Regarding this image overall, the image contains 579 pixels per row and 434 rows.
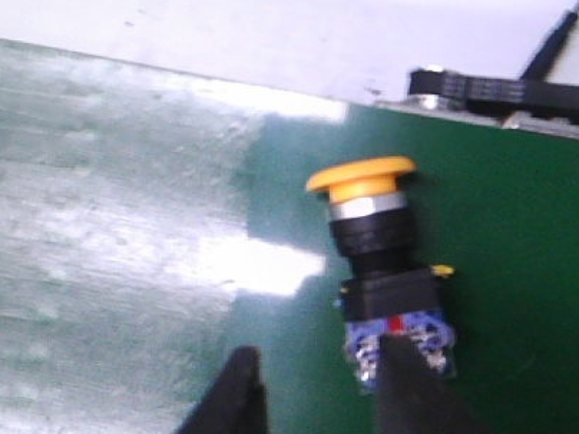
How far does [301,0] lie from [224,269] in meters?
0.152

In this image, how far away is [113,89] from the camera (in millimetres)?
274

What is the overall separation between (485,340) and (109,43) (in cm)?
22.6

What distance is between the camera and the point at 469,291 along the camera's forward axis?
25.4 cm

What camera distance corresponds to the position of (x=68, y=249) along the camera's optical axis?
27.0cm

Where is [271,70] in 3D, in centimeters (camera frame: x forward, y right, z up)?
(34.2, -0.9, 7.1)

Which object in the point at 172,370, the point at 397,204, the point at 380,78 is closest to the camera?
the point at 397,204

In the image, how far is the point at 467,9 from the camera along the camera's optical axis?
336 mm

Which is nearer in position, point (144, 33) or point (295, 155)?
point (295, 155)

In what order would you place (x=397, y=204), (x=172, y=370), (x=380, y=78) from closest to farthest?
(x=397, y=204) → (x=172, y=370) → (x=380, y=78)

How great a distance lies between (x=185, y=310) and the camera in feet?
0.866

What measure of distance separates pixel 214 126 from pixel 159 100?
2.3cm

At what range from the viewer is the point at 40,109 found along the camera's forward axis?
27.5 cm

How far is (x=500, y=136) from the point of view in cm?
25.8

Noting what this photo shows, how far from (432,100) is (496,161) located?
45 mm

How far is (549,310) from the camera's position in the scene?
0.251m

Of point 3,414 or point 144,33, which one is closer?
point 3,414

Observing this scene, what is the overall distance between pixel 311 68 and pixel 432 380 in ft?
0.855

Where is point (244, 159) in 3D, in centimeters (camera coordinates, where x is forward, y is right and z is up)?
(26.7, -1.7, 2.2)

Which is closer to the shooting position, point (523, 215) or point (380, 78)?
point (523, 215)

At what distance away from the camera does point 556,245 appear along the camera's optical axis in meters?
0.253

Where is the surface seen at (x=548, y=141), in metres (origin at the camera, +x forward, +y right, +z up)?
(0.256, 0.095, 0.028)
